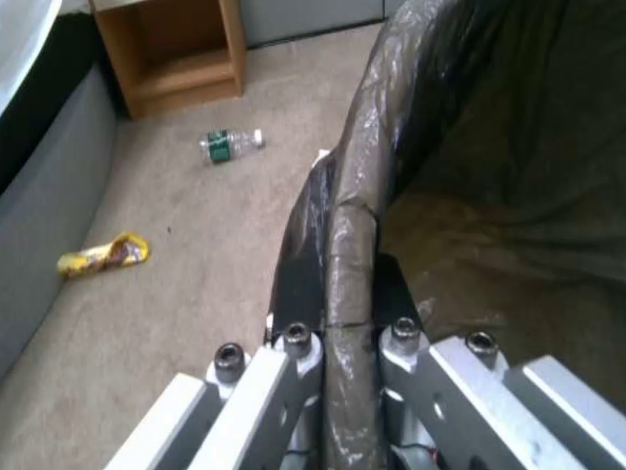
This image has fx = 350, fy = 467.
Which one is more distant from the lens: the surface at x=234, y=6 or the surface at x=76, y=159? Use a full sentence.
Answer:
When the surface at x=234, y=6 and the surface at x=76, y=159 are compared by camera distance, the farther is the surface at x=234, y=6.
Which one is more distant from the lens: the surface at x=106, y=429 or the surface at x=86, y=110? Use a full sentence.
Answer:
When the surface at x=106, y=429 and the surface at x=86, y=110 are compared by camera distance, the farther is the surface at x=86, y=110.
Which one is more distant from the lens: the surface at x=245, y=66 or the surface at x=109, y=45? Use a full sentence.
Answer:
When the surface at x=245, y=66 and the surface at x=109, y=45 are compared by camera distance, the farther is the surface at x=245, y=66.
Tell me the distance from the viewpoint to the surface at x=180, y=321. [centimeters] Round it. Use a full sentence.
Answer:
The distance from the camera to the surface at x=180, y=321 comes out to 68 centimetres.
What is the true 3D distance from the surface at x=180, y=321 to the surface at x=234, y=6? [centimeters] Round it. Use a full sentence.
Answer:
As the crow flies, the surface at x=180, y=321 to the surface at x=234, y=6 is 90 centimetres.
